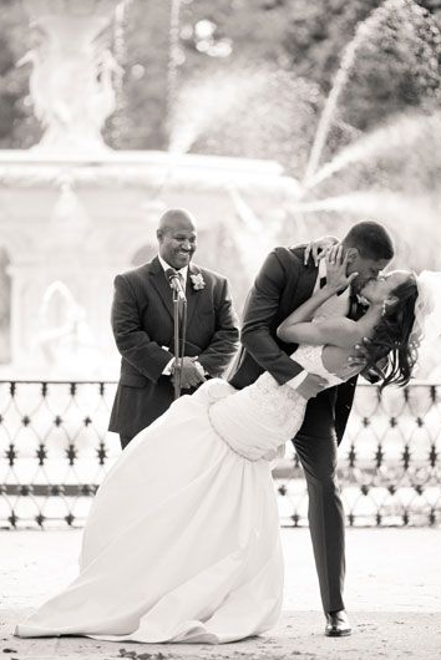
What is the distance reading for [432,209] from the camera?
32.7 metres

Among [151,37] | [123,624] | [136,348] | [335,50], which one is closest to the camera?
[123,624]

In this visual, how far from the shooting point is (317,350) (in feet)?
28.3

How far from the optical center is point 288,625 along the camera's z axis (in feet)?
29.5

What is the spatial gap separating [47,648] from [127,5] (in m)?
33.5

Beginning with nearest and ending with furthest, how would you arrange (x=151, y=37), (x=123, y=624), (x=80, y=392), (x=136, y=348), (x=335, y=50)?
(x=123, y=624) < (x=136, y=348) < (x=80, y=392) < (x=335, y=50) < (x=151, y=37)

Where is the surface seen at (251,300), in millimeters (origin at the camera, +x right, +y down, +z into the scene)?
(133, -128, 8679)

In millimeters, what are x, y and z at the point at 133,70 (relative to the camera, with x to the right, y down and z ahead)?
(-1806, -5417, 41390)

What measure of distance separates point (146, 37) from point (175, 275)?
102 feet

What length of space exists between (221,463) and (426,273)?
125cm

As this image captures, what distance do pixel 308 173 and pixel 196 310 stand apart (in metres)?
22.7

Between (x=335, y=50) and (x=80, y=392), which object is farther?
(x=335, y=50)

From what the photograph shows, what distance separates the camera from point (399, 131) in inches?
1309

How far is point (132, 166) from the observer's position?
765 inches

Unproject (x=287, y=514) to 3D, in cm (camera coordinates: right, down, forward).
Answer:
(48, 133, 1424)

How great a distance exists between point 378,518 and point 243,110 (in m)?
22.1

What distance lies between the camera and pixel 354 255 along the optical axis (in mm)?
8434

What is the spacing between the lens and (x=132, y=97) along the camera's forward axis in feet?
135

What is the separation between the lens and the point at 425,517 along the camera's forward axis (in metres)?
14.1

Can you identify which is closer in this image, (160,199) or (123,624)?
(123,624)

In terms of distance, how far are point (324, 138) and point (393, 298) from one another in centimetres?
2502

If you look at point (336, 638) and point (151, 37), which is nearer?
point (336, 638)

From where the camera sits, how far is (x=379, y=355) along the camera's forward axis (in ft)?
27.7
